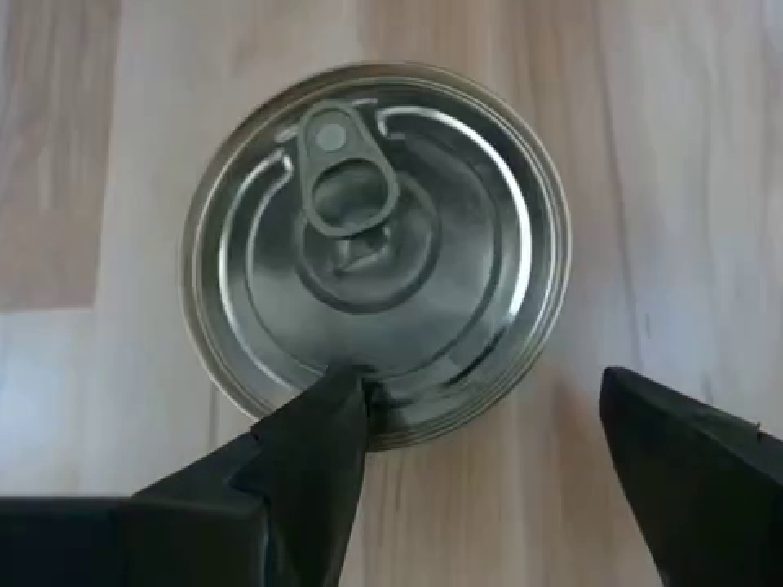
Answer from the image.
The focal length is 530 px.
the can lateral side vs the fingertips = left
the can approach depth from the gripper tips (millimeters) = 17
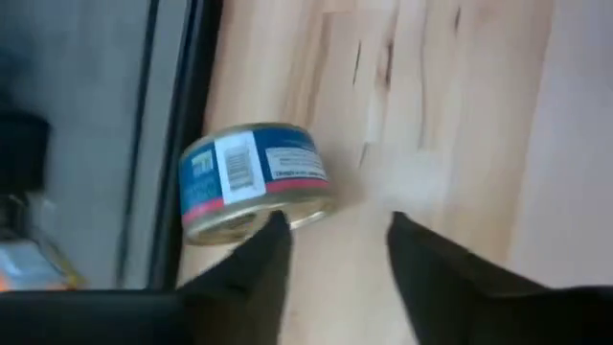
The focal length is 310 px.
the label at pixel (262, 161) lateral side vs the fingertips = left
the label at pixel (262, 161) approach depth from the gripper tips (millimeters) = 38
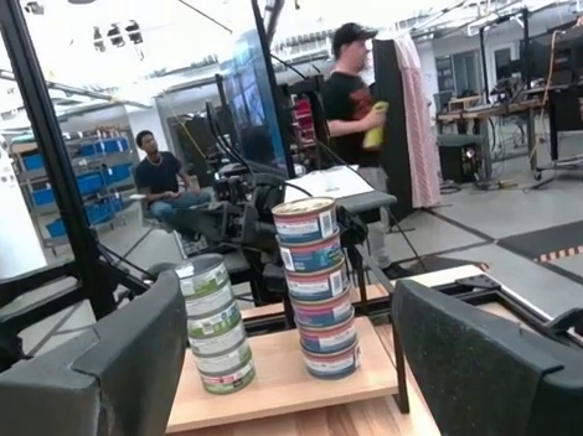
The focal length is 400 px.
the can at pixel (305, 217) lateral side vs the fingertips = right
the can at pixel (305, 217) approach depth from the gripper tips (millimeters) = 380
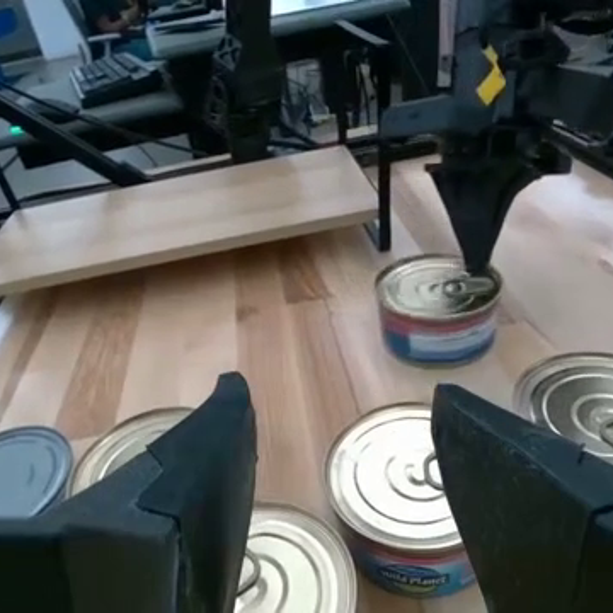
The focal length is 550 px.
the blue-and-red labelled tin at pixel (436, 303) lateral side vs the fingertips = right
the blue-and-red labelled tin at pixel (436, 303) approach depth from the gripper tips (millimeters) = 253
